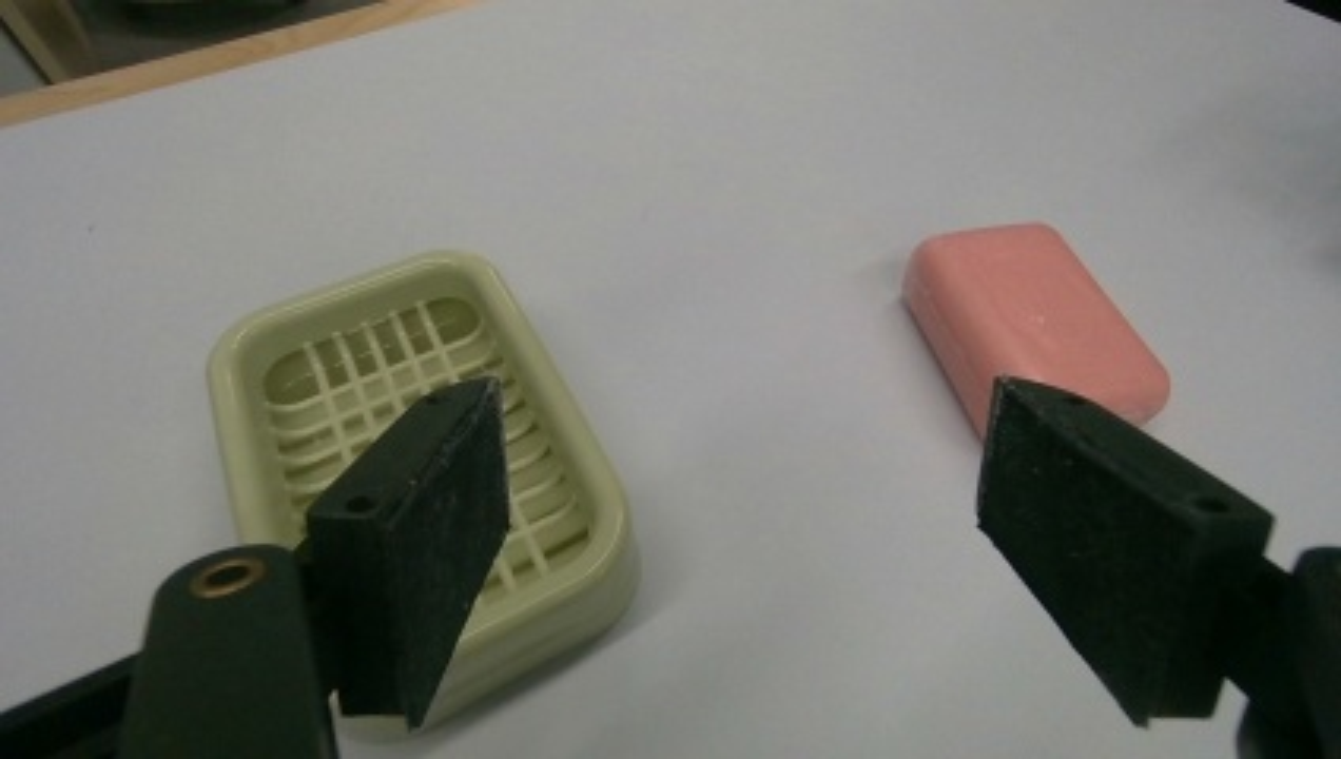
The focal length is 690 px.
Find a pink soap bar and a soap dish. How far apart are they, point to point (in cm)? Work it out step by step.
Pink soap bar: pixel (1013, 308), depth ≈ 21.1 cm
Soap dish: pixel (324, 365), depth ≈ 21.0 cm
Difference in the image plane ≈ 21.3 cm
Depth difference = 21.1 − 21.0 = 0.1 cm
Distance = √(difference in the image plane² + depth difference²) = √(21.3² + 0.1²) = 21.3 cm
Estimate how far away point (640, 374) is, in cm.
22.8
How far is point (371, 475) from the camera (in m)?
0.072
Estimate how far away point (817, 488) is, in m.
0.205
